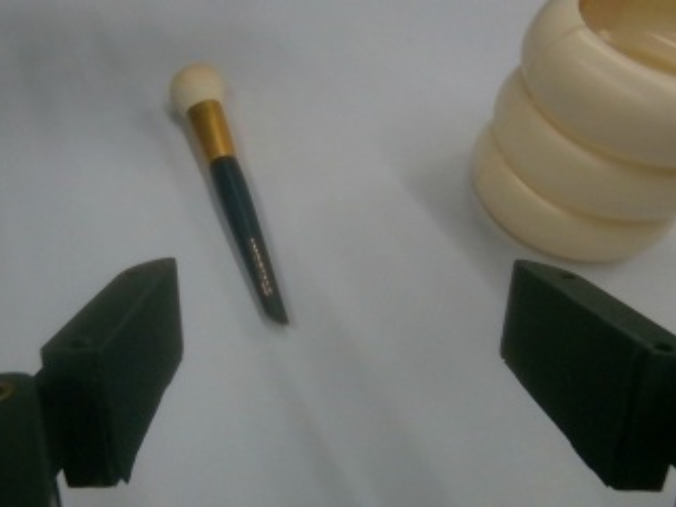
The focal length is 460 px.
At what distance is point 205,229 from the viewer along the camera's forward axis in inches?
9.07

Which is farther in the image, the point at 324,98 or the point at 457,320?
the point at 324,98

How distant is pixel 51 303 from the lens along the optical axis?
198 millimetres

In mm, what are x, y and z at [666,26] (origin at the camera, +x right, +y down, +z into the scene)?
(153, -106, 228)

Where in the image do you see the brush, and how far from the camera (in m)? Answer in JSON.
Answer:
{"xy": [237, 208], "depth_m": 0.226}

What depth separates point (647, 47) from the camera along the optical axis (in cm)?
23.6

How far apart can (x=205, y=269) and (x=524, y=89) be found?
0.549ft

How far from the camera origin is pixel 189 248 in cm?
22.3

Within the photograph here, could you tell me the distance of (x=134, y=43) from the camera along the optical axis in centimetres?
31.1

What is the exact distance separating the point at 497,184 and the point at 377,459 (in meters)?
0.14

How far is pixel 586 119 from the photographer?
0.18 meters

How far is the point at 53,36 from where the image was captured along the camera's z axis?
12.02 inches

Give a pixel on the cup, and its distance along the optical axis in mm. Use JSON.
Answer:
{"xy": [624, 148], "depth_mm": 184}

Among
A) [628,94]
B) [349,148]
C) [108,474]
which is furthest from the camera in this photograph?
[349,148]

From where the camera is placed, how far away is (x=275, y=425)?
0.596 feet

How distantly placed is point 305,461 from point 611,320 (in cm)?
13.3

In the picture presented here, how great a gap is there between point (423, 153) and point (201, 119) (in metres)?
0.13

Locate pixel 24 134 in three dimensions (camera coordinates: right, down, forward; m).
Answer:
(-0.184, -0.070, 0.252)

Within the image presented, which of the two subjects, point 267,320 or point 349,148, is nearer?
point 267,320
